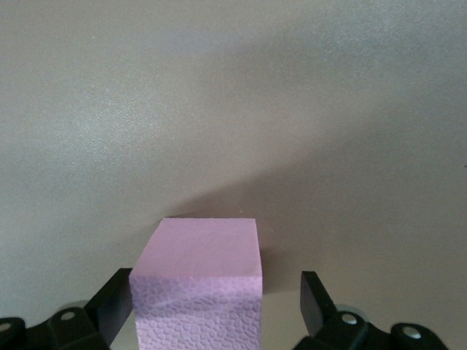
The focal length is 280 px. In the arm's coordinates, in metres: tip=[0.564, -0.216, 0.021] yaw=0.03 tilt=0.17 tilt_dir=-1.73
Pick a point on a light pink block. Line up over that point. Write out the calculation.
Light pink block: at (197, 281)
Where the gripper would land: (218, 284)
Error right in the picture: about -0.005 m
Error up in the picture: about 0.026 m
Picture right, in the arm's axes = (cos(yaw), sin(yaw)) = (cos(0.03), sin(0.03)) = (1.000, 0.030)
Picture up, in the arm's axes = (-sin(yaw), cos(yaw)) = (-0.030, 1.000)
Move = error right * picture right + error up * picture up = -0.005 * (1.000, 0.030) + 0.026 * (-0.030, 1.000) = (-0.006, 0.026) m
Target = tip + move = (0.564, -0.216) + (-0.006, 0.026) = (0.558, -0.190) m
Length of the move = sqrt((-0.006)^2 + 0.026^2) = 0.027 m
Lined up before moving (within 0.02 m)? 0.027 >= 0.02, so no
